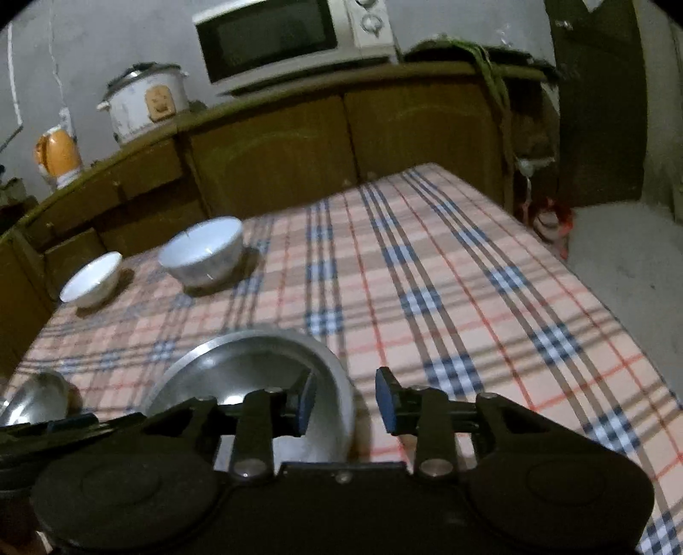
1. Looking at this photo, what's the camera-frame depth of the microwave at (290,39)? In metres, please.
0.531 metres
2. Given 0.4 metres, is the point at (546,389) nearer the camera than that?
yes
